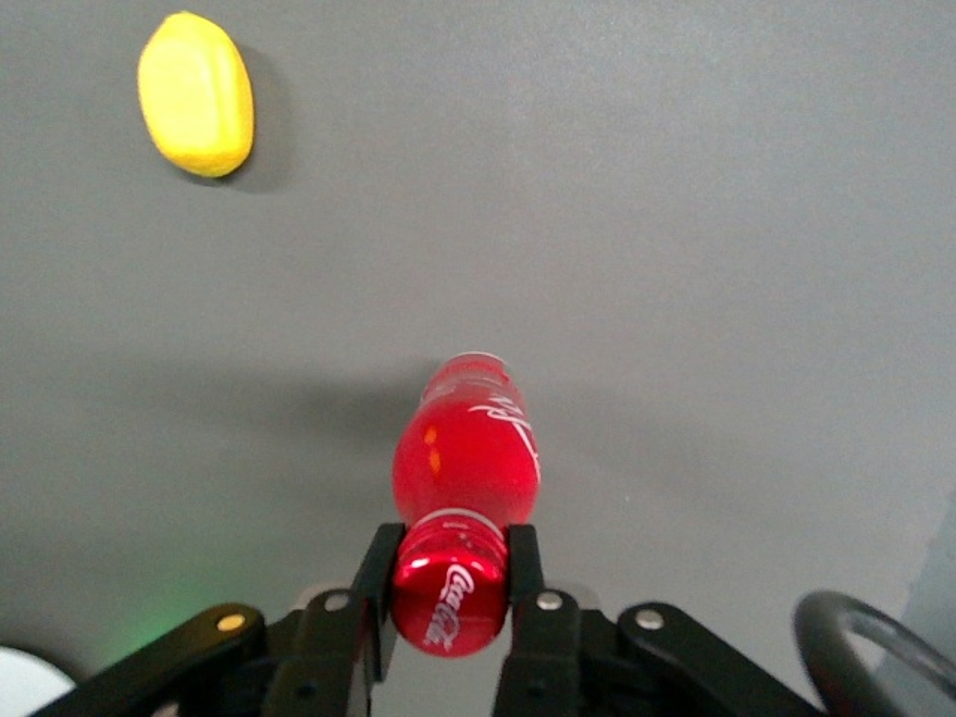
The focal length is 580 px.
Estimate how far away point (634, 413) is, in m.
0.40
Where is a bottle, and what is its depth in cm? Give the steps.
Position in the image: (466, 474)
Opposite edges: (396, 504), (532, 505)
Apparent span = sqrt((532 - 396)**2 + (505 - 504)**2) = 136 px
Physical span ~ 4.2 cm
Depth = focal length * physical span / apparent span = 580 * 4.2 / 136 = 17.9 cm
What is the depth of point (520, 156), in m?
0.35
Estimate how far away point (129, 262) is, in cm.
35.8
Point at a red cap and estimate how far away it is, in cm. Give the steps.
Position in the image: (450, 581)
Opposite edges: (449, 510), (449, 656)
Apparent span = 656 - 510 = 146 px
Physical span ~ 3.1 cm
Depth = focal length * physical span / apparent span = 580 * 3.1 / 146 = 12.3 cm
